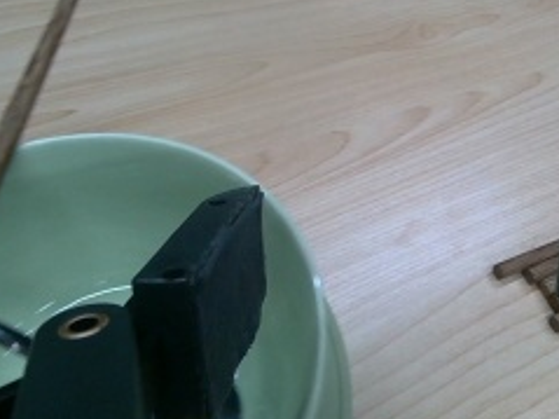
> How far does the surface at (293, 22) lie from the point of view of this shot? Give it in cm.
approximately 30.3 centimeters
> Please verify whether the lens is less than 40 centimeters from the surface at (36, 260). Return a boolean.
true
> Camera distance of the surface at (68, 356)? Give it in cm.
approximately 6.7 centimeters
> Say the depth of the surface at (143, 186). Give it in cm.
approximately 16.4 centimeters
